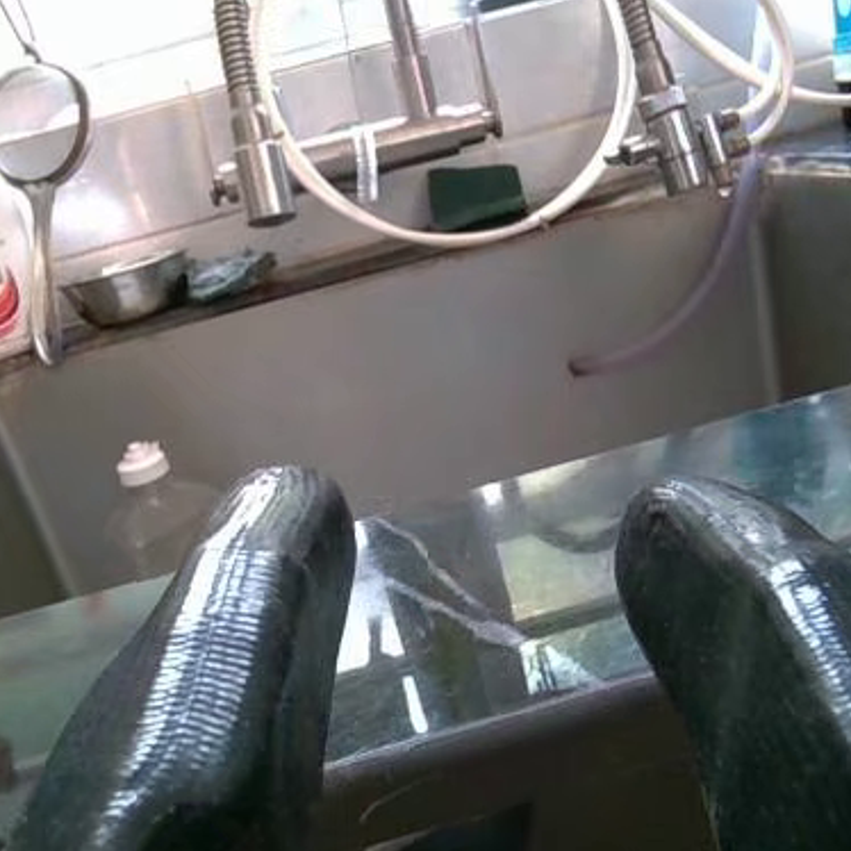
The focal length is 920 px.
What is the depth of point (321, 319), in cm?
58.1
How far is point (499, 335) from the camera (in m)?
0.597
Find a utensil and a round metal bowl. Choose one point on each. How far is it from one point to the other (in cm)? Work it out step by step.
Utensil: pixel (35, 105), depth ≈ 57.7 cm
Round metal bowl: pixel (133, 290), depth ≈ 56.8 cm
Gap across the image ≈ 13.6 cm
Depth gap = 57.7 - 56.8 = 0.9 cm
Straight-line distance = sqrt(gap across the image^2 + depth gap^2) = sqrt(13.6^2 + 0.9^2) = 13.6 cm
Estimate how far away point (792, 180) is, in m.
0.535
